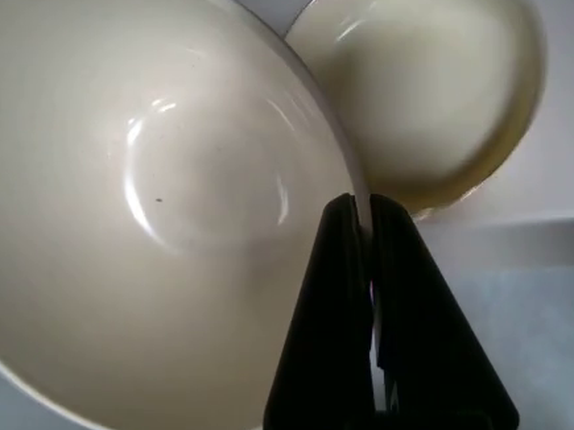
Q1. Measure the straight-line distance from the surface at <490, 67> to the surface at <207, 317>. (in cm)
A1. 17.3 centimetres.

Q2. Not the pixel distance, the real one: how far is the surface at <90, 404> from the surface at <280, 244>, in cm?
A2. 8.6 centimetres.

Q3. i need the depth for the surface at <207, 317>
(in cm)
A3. 17.3 centimetres.

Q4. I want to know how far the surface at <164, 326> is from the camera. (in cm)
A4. 17.4 centimetres.

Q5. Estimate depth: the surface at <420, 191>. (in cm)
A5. 21.0 centimetres.

